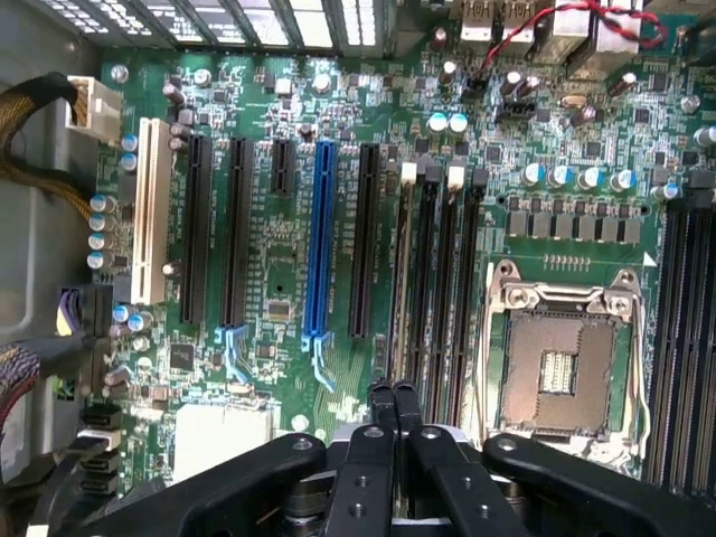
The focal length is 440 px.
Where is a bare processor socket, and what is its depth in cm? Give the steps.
Pixel: (559, 363)
Edges: (480, 355), (643, 367)
Apparent size = √((643 − 480)² + (367 − 355)²) = 163 px
Actual size ≈ 7.6 cm
Distance from the camera = focal length × actual size ÷ apparent size = 440 × 7.6 ÷ 163 = 20.5 cm
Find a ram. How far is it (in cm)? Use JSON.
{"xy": [402, 257], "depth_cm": 20.9}
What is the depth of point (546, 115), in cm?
20.5
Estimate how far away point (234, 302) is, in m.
0.210
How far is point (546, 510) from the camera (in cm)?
9.5
